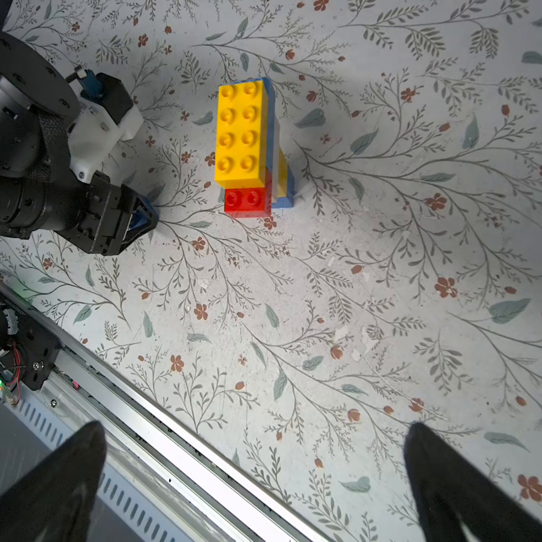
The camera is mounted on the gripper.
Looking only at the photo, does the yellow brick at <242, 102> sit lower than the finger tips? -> no
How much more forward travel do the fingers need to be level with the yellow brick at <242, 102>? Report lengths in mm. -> 169mm
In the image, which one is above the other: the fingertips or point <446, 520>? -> the fingertips
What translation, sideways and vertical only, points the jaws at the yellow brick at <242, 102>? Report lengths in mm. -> 13mm left, then 88mm up
